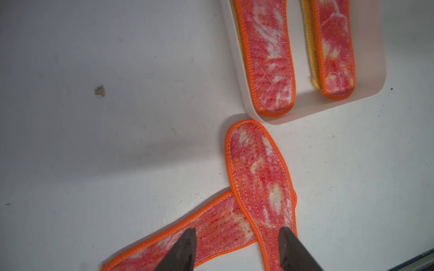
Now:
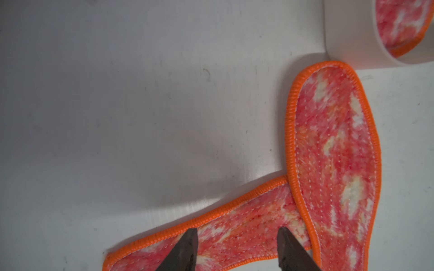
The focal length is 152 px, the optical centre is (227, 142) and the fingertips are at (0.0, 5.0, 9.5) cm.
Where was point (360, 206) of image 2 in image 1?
[282, 204]
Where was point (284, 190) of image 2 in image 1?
[231, 199]
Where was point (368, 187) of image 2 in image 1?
[285, 191]
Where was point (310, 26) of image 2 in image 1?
[234, 99]
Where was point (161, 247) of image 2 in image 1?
[145, 253]
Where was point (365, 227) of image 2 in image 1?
[290, 219]
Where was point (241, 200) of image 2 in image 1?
[202, 209]
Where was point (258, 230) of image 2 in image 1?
[217, 230]
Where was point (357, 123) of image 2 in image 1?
[269, 152]
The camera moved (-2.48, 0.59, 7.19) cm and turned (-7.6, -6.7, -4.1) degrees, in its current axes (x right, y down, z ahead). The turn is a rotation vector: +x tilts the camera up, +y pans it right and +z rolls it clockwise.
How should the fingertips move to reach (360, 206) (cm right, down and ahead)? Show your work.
Same point in image 1: (282, 204)
Lens distortion: small
With the camera's turn undone = (282, 204) rotated by (7.6, 6.7, 4.1) degrees = (296, 188)
Disparity in x = 296 - 360 = -64 px
Pixels from centre = 296 - 227 = 69 px
Depth = (focal length * move right - pixels from centre * move ahead) / disparity = (152 * (-2.48) - 69 * 7.19) / (-64) = (-376.96 - 496.11) / (-64) = -873.07 / (-64) = 13.6 cm
Right of the camera: about 11.9 cm
Down from the camera: about 5.4 cm
From the fingertips = (right, down, depth) - fingertips = (11.9, 5.4, 13.6) - (0.0, 5.0, 9.5) = (11.9, 0.4, 4.1) cm
Between the fingers? no
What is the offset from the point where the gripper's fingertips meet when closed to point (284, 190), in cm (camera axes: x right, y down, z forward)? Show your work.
Same point in image 1: (231, 199)
Lens distortion: small
With the camera's turn undone = (231, 199) rotated by (7.6, 6.7, 4.1) degrees = (245, 178)
Disparity in x = 245 - 284 = -39 px
Pixels from centre = 245 - 227 = 18 px
Depth = (focal length * move right - pixels from centre * move ahead) / disparity = (152 * (-2.48) - 18 * 7.19) / (-39) = (-376.96 - 129.42) / (-39) = -506.38 / (-39) = 13.0 cm
Right of the camera: about 4.9 cm
Down from the camera: about 3.8 cm
From the fingertips = (right, down, depth) - fingertips = (4.9, 3.8, 13.0) - (0.0, 5.0, 9.5) = (4.9, -1.2, 3.5) cm
Between the fingers? no
